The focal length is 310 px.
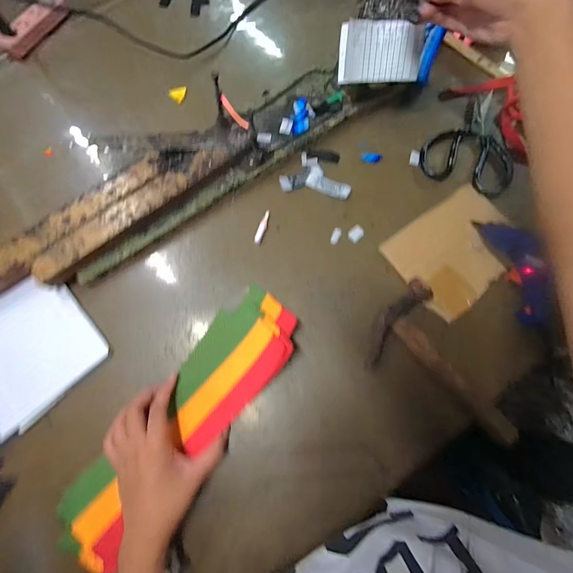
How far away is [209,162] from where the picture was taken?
401mm

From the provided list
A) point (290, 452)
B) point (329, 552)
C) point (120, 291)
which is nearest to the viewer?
point (329, 552)

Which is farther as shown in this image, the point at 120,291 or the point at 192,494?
the point at 120,291

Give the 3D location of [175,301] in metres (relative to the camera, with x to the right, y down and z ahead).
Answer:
(-0.146, 0.018, 0.396)

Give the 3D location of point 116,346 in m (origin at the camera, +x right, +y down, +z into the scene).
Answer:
(-0.213, 0.074, 0.377)

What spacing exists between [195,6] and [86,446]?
2.393 ft

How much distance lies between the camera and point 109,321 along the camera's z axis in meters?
0.384

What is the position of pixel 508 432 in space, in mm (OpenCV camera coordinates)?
(239, 157, 344)

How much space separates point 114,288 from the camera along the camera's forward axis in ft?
1.286

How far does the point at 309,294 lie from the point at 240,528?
0.885 feet

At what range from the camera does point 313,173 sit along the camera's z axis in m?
0.448

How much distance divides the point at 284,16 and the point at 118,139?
0.391m

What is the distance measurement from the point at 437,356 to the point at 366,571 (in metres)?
0.213

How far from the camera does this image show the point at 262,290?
401mm

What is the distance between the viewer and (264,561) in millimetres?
321

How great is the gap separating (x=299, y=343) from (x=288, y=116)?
0.334m

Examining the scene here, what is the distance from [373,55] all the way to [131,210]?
1.211 ft

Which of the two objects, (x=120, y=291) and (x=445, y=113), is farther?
(x=445, y=113)

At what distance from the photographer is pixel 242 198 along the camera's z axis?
43.0 cm

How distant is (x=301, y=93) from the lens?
467 mm

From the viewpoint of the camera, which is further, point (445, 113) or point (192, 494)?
point (445, 113)

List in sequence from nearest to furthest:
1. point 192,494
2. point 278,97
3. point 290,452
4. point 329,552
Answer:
1. point 329,552
2. point 192,494
3. point 290,452
4. point 278,97

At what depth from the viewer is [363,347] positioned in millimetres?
376
